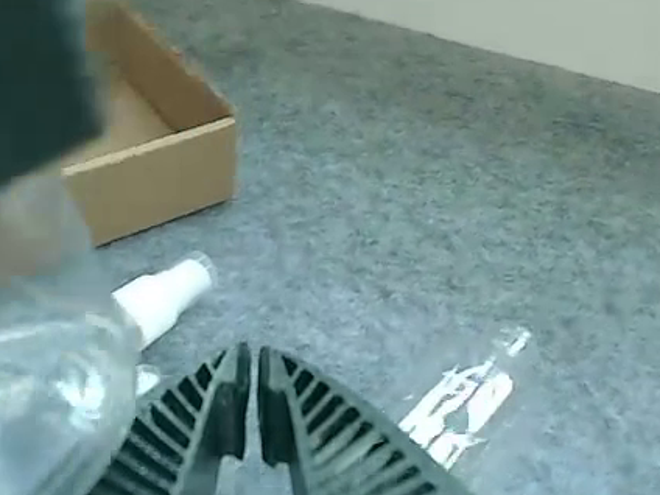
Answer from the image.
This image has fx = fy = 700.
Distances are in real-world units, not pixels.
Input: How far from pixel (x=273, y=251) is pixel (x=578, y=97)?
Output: 235 millimetres
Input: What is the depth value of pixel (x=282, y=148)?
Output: 371 millimetres
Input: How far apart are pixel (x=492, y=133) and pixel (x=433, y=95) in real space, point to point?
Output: 49 millimetres
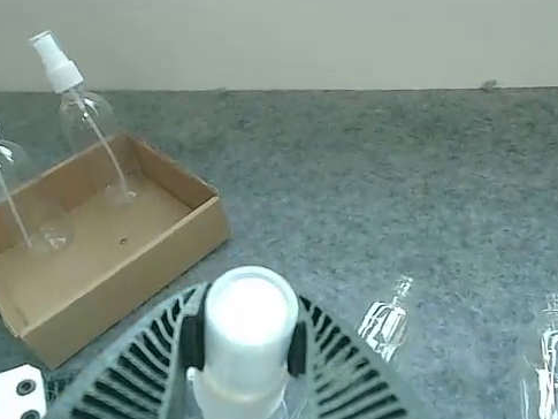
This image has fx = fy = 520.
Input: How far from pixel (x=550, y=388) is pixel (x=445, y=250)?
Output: 102 millimetres
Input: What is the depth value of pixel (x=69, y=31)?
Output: 568 millimetres
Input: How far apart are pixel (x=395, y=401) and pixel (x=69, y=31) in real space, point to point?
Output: 585 millimetres
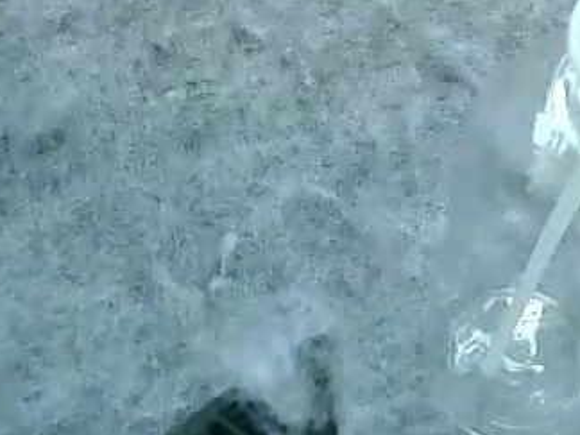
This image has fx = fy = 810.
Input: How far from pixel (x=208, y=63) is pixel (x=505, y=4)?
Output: 77 millimetres
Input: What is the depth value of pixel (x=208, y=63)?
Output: 195 millimetres
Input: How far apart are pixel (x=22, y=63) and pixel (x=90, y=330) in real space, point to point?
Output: 66 millimetres
